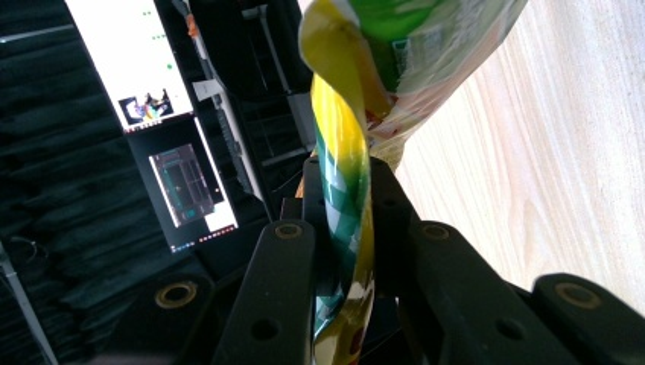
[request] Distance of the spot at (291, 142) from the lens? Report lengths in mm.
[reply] It's 2010 millimetres away.
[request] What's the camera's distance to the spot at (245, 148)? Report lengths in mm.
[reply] Close to 1400 millimetres.
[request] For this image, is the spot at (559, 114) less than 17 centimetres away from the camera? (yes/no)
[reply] no
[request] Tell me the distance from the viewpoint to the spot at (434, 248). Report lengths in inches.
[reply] 3 inches from the camera.
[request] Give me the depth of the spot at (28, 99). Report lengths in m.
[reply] Looks like 1.89 metres.
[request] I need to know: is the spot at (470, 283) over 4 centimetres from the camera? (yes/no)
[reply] yes
